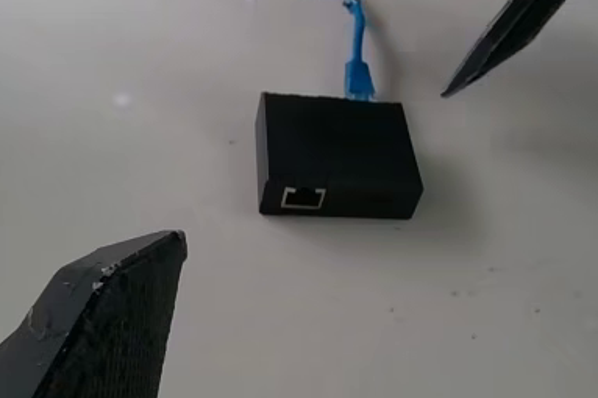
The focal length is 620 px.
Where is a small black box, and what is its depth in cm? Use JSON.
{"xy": [334, 158], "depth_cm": 21.5}
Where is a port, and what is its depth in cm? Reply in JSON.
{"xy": [300, 197], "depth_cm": 21.3}
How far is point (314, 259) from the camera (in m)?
0.210
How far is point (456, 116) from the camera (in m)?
0.274
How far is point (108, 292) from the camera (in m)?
0.073
